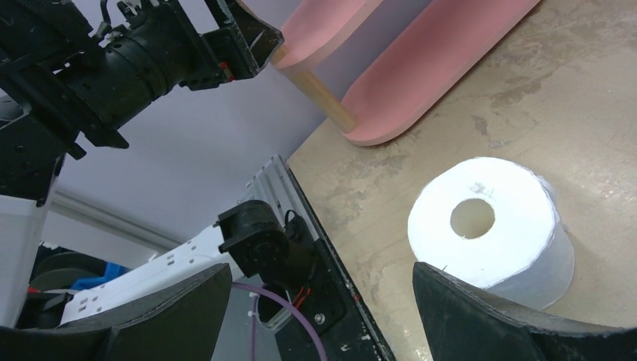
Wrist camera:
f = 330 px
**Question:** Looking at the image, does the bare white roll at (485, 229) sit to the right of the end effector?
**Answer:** yes

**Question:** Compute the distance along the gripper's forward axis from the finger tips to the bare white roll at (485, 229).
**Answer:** 8 centimeters

